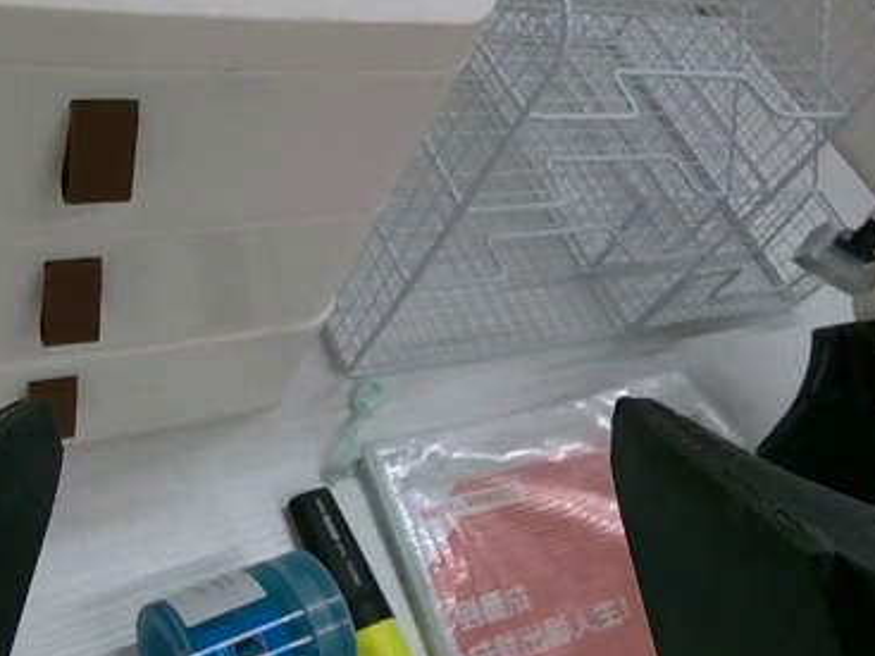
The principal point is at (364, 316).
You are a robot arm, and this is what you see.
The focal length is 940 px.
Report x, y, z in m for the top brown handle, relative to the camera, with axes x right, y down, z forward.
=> -0.076, -0.057, 0.276
